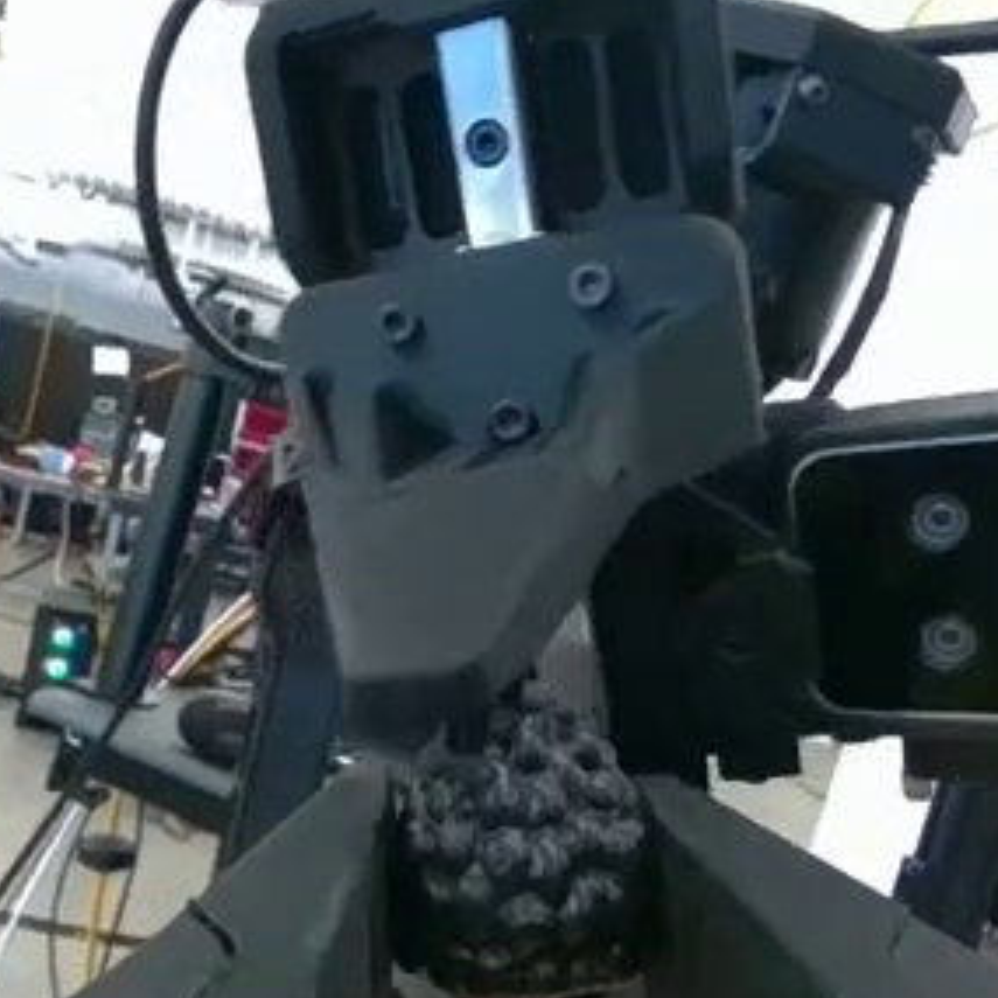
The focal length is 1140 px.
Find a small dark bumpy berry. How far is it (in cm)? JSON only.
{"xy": [520, 884], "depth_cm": 8.6}
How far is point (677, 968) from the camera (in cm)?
9.0
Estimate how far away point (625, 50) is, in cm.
14.6
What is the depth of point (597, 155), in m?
0.15
